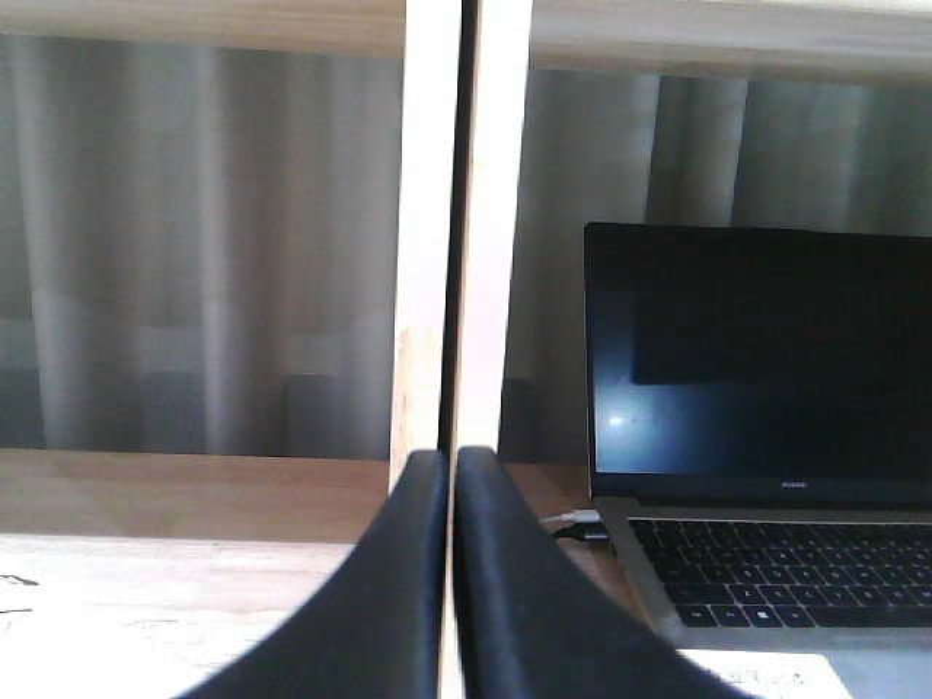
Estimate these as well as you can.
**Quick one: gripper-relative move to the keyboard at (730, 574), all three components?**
right: 7.0 inches / down: 9.4 inches / forward: 9.8 inches

